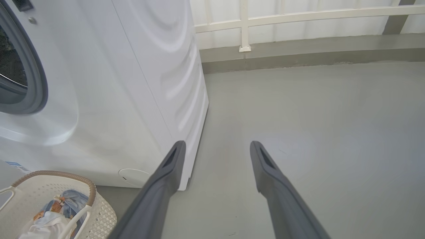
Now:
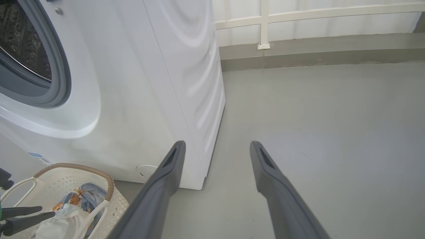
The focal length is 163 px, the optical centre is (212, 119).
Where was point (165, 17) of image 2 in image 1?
[141, 24]
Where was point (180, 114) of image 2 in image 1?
[159, 117]
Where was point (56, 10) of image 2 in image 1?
[30, 20]
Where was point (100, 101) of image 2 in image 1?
[78, 107]
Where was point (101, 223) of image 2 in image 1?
[83, 229]
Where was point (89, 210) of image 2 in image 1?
[71, 217]
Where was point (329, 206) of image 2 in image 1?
[305, 199]
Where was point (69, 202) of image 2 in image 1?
[50, 210]
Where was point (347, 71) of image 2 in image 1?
[322, 72]
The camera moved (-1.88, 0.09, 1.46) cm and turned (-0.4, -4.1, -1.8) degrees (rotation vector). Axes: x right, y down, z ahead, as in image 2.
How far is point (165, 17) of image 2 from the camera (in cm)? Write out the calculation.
Same point in image 1: (141, 24)
Lens distortion: small
With the camera's turn undone = (141, 24) rotated by (0.4, 4.1, 1.8) degrees = (157, 23)
Disparity in x = 157 - 165 = -8 px, too small to triangulate
Depth ≈ 24.6 cm
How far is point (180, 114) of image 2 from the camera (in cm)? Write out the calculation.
Same point in image 1: (159, 117)
Lens distortion: small
With the camera's turn undone = (159, 117) rotated by (0.4, 4.1, 1.8) degrees = (172, 114)
Disparity in x = 172 - 180 = -8 px, too small to triangulate
Depth ≈ 30.5 cm
